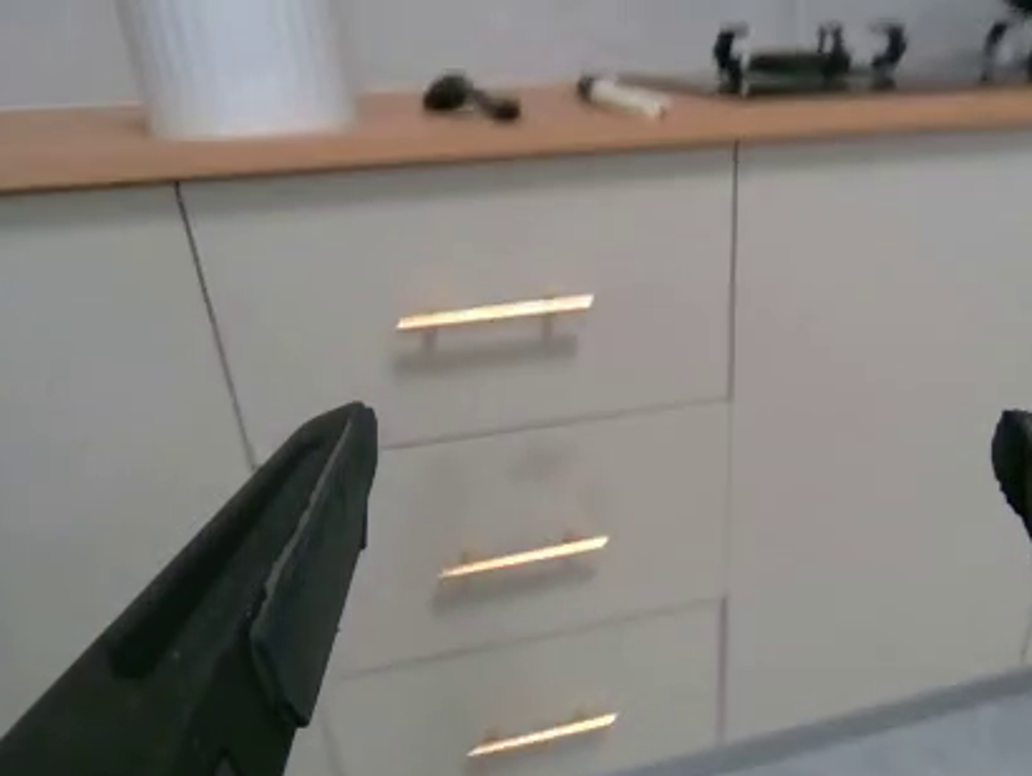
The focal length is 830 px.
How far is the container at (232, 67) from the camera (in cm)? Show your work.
Real size ≈ 14.1 cm
Edges: (139, 70), (340, 64)
Size in the image = sqrt((340 - 139)^2 + (70 - 64)^2) = 201 px
Depth = focal length * real size / size in the image = 830 * 14.1 / 201 = 58.2 cm
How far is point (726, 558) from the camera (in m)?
0.901
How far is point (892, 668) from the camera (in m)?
1.107
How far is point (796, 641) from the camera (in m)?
1.009
